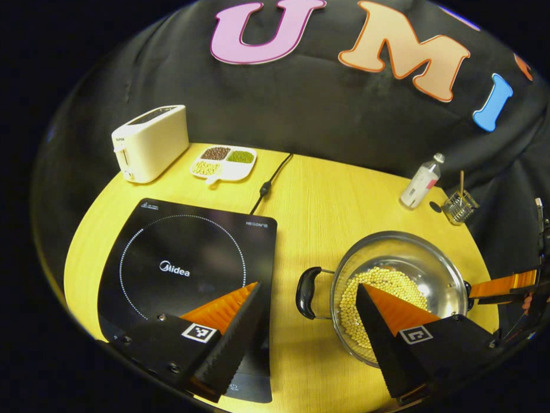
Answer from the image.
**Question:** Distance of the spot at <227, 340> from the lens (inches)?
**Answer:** Approx. 2.8in.

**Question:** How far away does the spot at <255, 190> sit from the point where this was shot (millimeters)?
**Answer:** Approx. 438mm.

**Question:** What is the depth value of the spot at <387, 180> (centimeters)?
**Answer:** Approx. 53.9cm.

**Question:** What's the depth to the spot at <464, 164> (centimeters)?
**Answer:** Approx. 44.0cm.

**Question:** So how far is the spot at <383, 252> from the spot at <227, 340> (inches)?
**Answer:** Approx. 12.0in.

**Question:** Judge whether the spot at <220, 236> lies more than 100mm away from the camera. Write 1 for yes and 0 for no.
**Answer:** 1

